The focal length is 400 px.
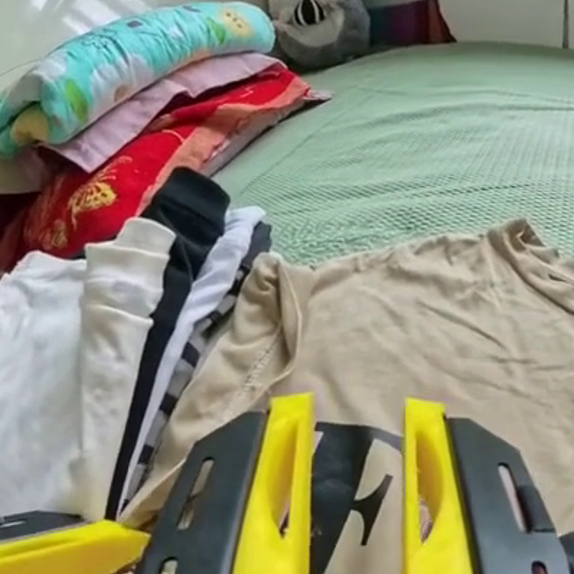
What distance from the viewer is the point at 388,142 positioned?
567 millimetres

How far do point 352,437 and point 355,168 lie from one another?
39.5 centimetres

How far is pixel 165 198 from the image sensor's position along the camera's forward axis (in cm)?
29.4

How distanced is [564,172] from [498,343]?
0.901ft

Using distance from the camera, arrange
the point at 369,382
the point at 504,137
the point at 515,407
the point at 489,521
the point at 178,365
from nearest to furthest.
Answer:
the point at 489,521
the point at 515,407
the point at 369,382
the point at 178,365
the point at 504,137

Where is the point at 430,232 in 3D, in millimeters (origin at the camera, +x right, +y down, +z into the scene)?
(122, -51, 345)

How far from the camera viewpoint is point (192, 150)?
659 millimetres

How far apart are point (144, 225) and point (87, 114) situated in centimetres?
46.6

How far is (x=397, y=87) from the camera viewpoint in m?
0.829

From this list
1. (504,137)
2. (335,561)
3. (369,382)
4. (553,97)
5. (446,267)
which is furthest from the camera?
(553,97)

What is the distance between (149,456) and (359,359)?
0.497 feet

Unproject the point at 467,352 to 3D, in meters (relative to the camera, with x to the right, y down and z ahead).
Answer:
(0.110, 0.036, 0.229)

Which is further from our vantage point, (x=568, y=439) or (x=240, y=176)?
(x=240, y=176)

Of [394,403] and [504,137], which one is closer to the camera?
[394,403]

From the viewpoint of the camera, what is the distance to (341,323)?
0.925 ft

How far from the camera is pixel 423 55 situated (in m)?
1.069

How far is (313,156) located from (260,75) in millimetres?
357

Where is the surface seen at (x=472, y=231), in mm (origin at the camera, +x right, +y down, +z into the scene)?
(153, -54, 326)

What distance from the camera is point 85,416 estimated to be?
7.97 inches

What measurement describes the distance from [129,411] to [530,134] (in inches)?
21.97

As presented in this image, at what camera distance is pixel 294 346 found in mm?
264

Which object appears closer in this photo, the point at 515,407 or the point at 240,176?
the point at 515,407

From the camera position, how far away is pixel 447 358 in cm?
23.1
